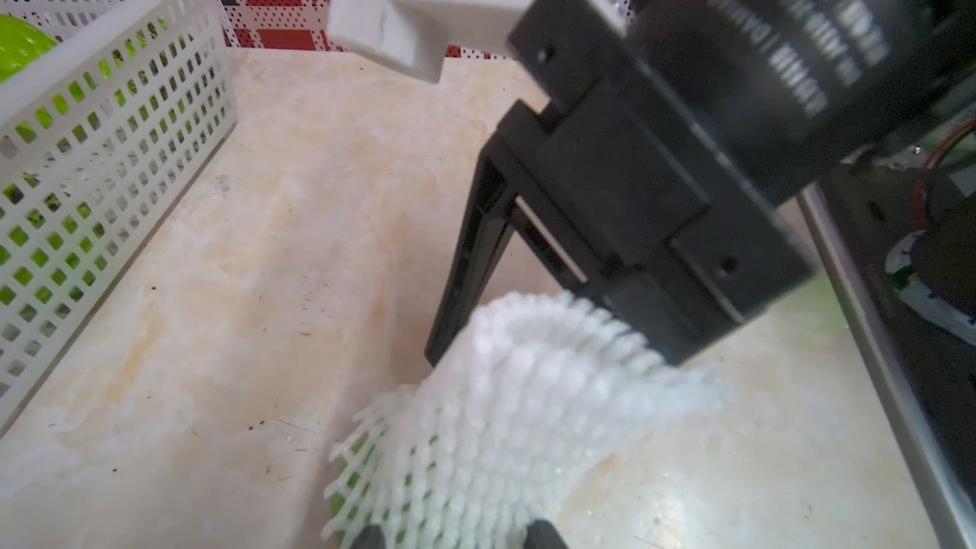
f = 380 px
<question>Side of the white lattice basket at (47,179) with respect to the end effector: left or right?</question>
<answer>Left</answer>
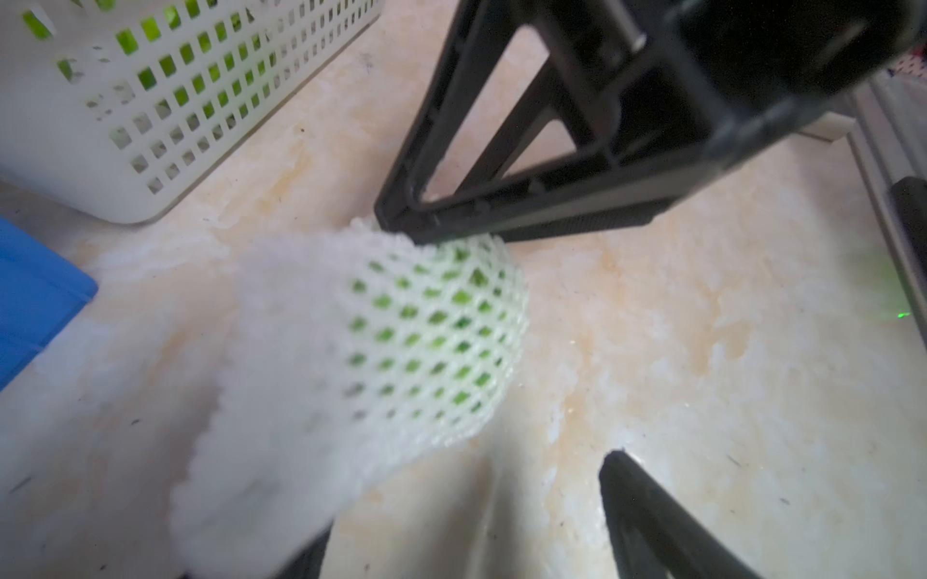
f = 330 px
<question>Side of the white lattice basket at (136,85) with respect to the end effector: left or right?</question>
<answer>Left</answer>
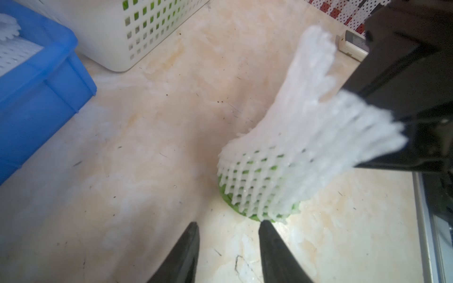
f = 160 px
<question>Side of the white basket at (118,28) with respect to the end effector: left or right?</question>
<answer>Left</answer>
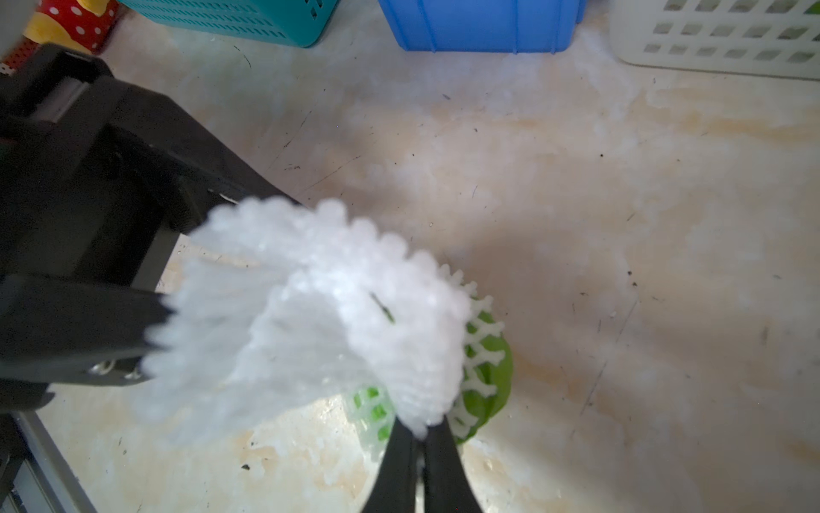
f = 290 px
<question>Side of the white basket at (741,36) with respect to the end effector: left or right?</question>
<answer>Right</answer>
